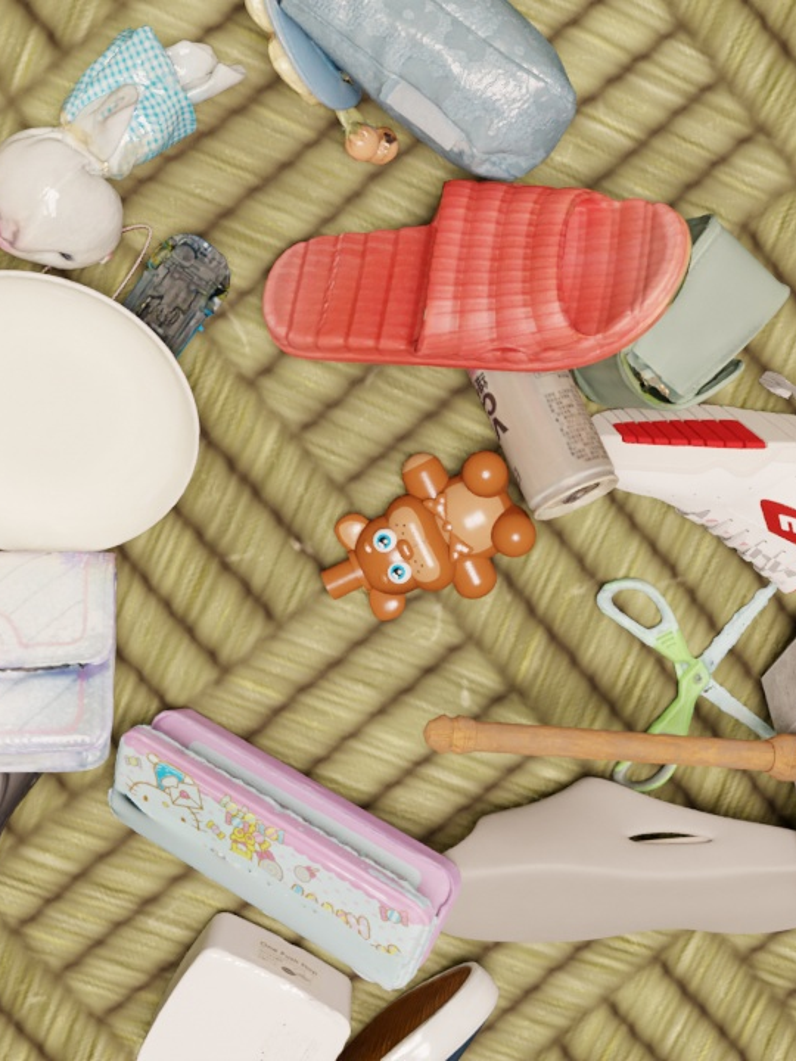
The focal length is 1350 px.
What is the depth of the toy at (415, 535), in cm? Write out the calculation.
Opposite edges: (334, 533), (536, 533)
Actual span across the view ≈ 12.0 cm
Span in pixels = 536 − 334 = 202 px
Depth = focal length × actual span ÷ span in pixels = 1350 × 12.0 ÷ 202 = 80.2 cm
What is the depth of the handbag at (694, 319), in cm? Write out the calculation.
Opposite edges: (734, 236), (604, 408)
Actual span across the view ≈ 12.2 cm
Span in pixels = √((734 − 604)² + (408 − 236)²) = 216 px
Depth = focal length × actual span ÷ span in pixels = 1350 × 12.2 ÷ 216 = 76.2 cm
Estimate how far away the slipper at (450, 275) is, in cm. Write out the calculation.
Opposite edges: (273, 262), (679, 286)
Actual span across the view ≈ 21.9 cm
Span in pixels = √((679 − 273)² + (286 − 262)²) = 407 px
Depth = focal length × actual span ÷ span in pixels = 1350 × 21.9 ÷ 407 = 72.6 cm
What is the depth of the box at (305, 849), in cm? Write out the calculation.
Opposite edges: (118, 747), (438, 936)
Actual span across the view ≈ 21.6 cm
Span in pixels = √((438 − 118)² + (936 − 747)²) = 372 px
Depth = focal length × actual span ÷ span in pixels = 1350 × 21.6 ÷ 372 = 78.4 cm
